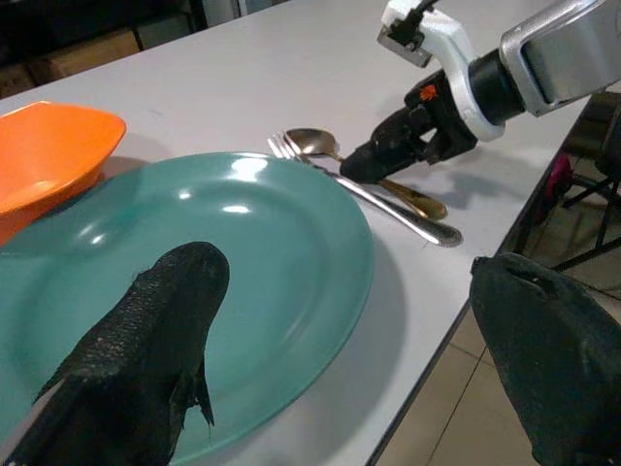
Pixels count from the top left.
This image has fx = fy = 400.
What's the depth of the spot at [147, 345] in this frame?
It's 0.061 meters away.

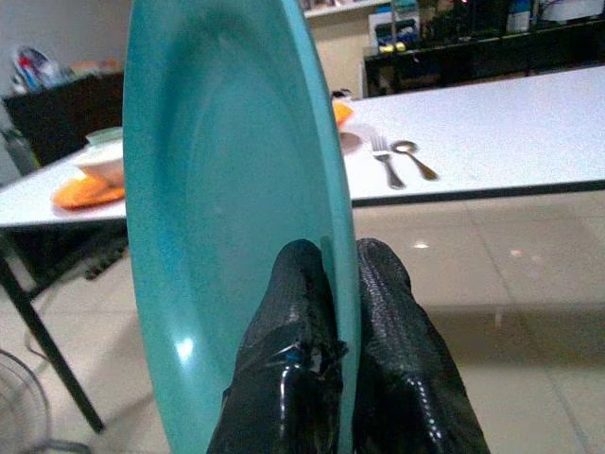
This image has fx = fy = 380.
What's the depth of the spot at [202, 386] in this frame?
It's 0.185 meters away.

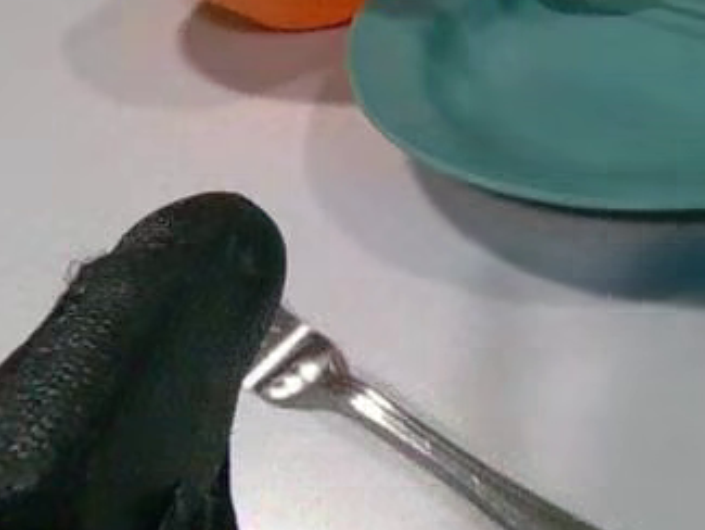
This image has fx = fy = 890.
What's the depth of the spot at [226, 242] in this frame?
It's 0.088 meters away.

